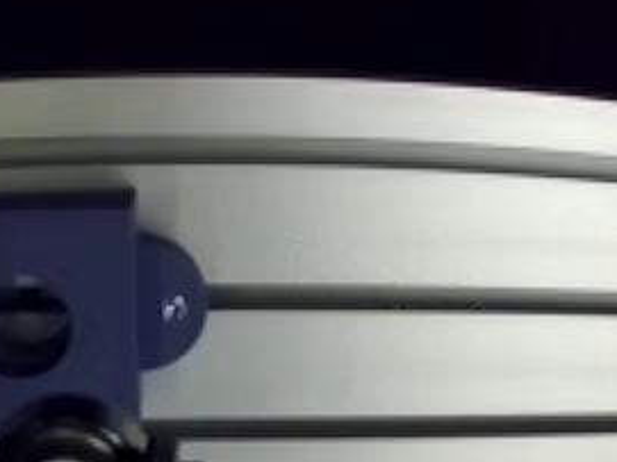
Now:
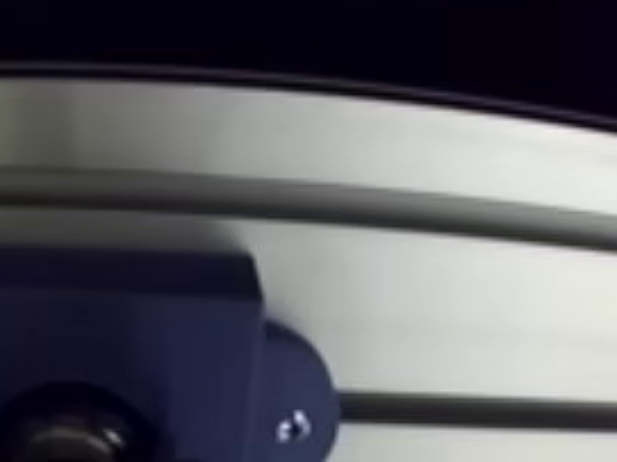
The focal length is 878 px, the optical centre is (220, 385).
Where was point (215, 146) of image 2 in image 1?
[113, 117]
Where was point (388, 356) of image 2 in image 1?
[250, 258]
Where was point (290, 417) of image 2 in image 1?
[172, 301]
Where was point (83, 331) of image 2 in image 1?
[24, 240]
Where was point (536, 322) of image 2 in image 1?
[361, 227]
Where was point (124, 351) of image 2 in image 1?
[52, 253]
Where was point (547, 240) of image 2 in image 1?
[362, 165]
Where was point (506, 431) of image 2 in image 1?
[353, 314]
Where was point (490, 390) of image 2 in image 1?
[334, 282]
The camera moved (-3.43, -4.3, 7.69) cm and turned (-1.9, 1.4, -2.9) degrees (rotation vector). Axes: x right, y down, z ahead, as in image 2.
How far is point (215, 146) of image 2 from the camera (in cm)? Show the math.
Match in image 1: (113, 117)
Lens distortion: too large to triangulate
Depth ≈ 17.8 cm
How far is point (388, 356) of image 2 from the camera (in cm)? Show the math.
Match in image 1: (250, 258)
Lens distortion: small
With the camera's turn undone = (250, 258) rotated by (1.9, -1.4, 2.9) degrees = (236, 229)
Shift in x = 236 - 388 = -152 px
Pixels from centre = 236 - 220 = 16 px
Depth = (focal length · move right - pixels from centre · move ahead) / shift = (878 · (-3.43) - 16 · 7.69) / (-152) = (-3011.54 - 123.04) / (-152) = -3134.58 / (-152) = 20.6 cm
